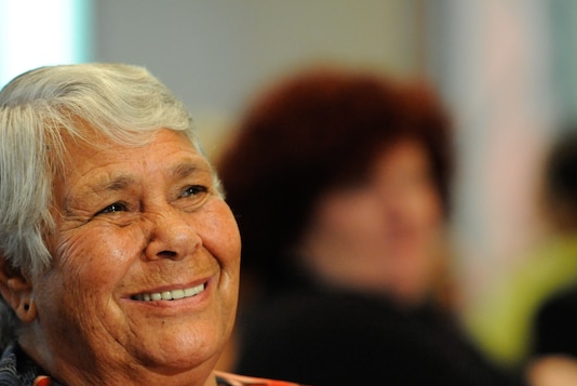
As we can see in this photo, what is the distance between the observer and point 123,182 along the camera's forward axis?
320 cm

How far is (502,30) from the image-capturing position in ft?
39.6

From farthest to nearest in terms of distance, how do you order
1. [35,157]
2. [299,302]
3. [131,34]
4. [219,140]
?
[131,34] > [219,140] > [299,302] > [35,157]

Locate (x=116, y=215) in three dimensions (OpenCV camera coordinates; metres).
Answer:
(-0.24, 0.03, 3.20)

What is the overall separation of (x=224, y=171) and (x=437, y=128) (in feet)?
1.88

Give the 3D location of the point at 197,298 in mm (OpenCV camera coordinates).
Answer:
(-130, 151, 3244)

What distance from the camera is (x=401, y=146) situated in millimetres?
5778

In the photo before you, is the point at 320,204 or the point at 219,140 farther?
the point at 219,140

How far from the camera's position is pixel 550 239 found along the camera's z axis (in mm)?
8646

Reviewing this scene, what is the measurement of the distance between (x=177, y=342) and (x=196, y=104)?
8.49m

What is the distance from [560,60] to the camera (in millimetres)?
12122

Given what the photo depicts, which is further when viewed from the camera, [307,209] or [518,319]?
[518,319]

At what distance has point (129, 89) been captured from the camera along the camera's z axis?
3.31 m

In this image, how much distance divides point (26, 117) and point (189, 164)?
26cm

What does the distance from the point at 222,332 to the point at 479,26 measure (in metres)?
8.94

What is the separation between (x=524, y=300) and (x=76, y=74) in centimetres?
563

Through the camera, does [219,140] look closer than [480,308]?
Yes

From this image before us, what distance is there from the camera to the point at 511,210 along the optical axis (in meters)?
12.2

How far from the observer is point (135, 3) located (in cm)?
1138

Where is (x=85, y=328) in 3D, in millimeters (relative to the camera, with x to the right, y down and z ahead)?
(-279, 186, 3132)

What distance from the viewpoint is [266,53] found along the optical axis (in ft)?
38.6

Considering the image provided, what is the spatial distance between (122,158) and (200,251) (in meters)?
0.19

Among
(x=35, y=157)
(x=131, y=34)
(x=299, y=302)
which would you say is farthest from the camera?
(x=131, y=34)
